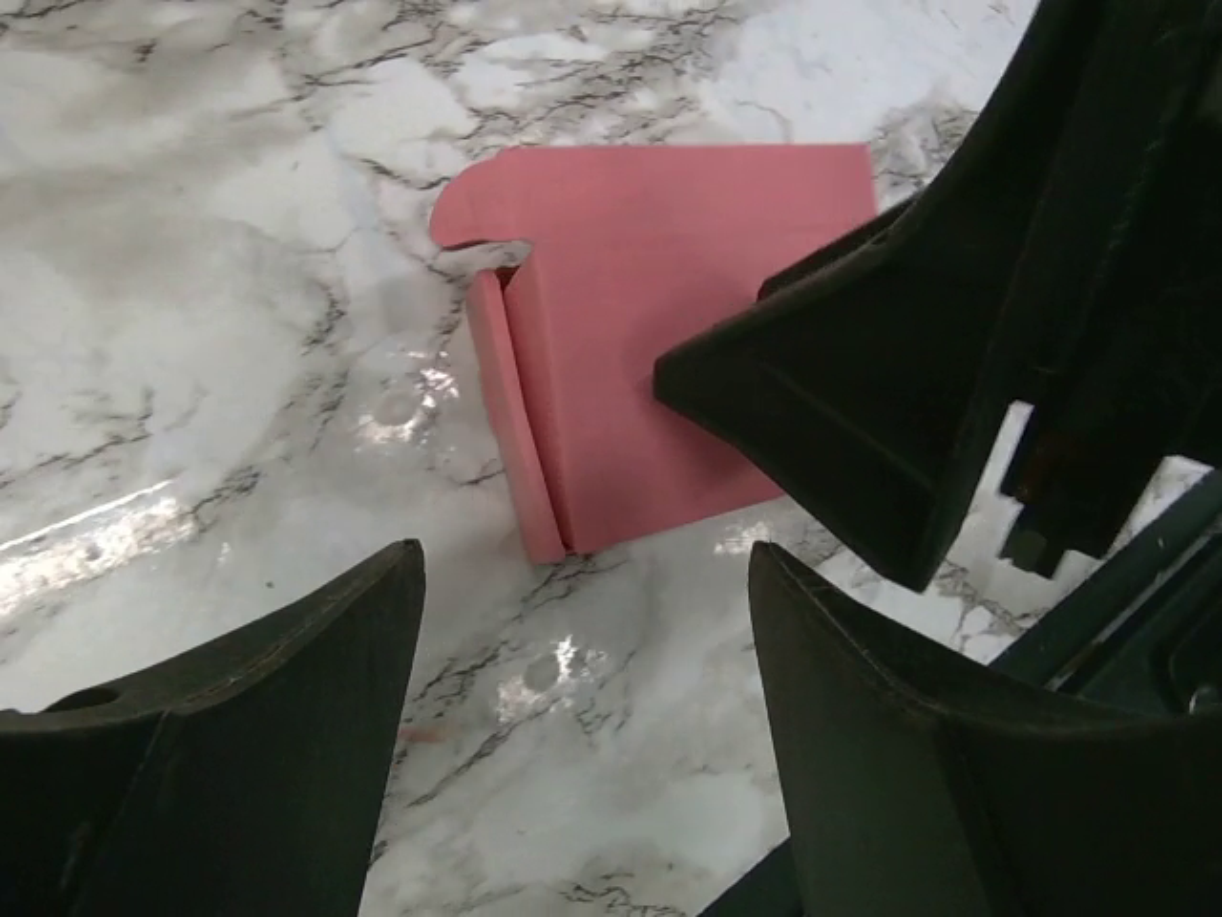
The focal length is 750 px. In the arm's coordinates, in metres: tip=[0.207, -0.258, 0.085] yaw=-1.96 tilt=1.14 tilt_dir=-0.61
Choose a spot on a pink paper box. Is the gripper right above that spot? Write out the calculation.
Pink paper box: pixel (659, 239)
Going straight down, the gripper lands at: (486, 582)
Gap right in the image ≈ 0.032 m
Gap up in the image ≈ 0.089 m
Image right, in the arm's axes = (cos(yaw), sin(yaw)) = (cos(-1.96), sin(-1.96)) = (-0.379, -0.925)
Image up, in the arm's axes = (-sin(yaw), cos(yaw)) = (0.925, -0.379)
Move = gap right × image right + gap up × image up = 0.032 × (-0.379, -0.925) + 0.089 × (0.925, -0.379) = (0.070, -0.063) m
Goal = tip + move = (0.207, -0.258) + (0.070, -0.063) = (0.277, -0.321) m
Length of the move = √(0.070² + (-0.063)²) = 0.094 m
Lined up (within 0.02 m)? 0.094 ≥ 0.02, so no
